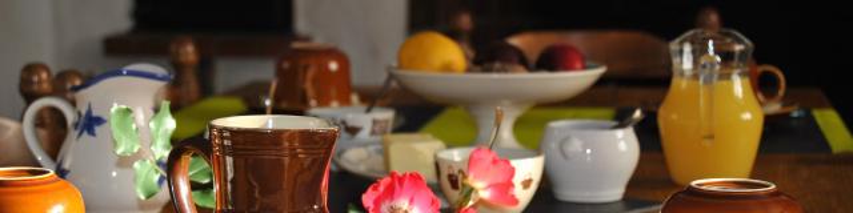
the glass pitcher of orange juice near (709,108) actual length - 0.6 feet.
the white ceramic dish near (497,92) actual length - 0.9 feet.
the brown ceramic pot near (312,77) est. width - 0.4 feet.
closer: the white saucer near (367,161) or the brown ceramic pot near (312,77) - The white saucer.
